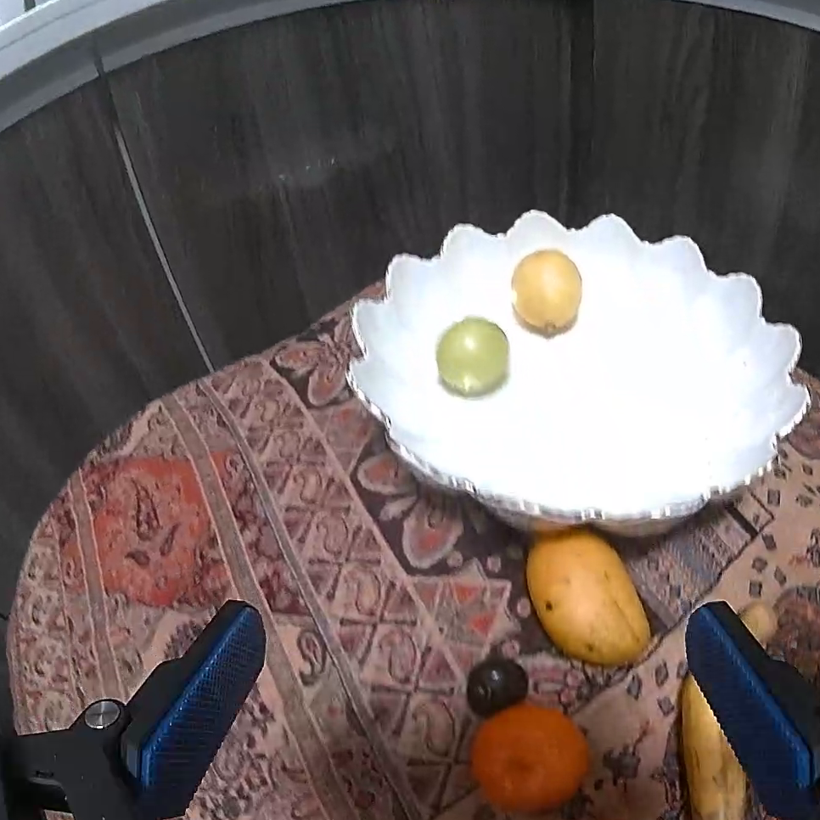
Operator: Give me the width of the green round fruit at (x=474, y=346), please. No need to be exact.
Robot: Measured across, the green round fruit at (x=474, y=346) comes to 46 millimetres.
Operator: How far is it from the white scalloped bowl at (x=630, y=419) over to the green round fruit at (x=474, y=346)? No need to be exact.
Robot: The green round fruit at (x=474, y=346) lies at a distance from the white scalloped bowl at (x=630, y=419) of about 112 millimetres.
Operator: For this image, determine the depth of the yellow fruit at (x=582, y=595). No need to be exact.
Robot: Relative to the camera, the yellow fruit at (x=582, y=595) sits at a depth of 230 millimetres.
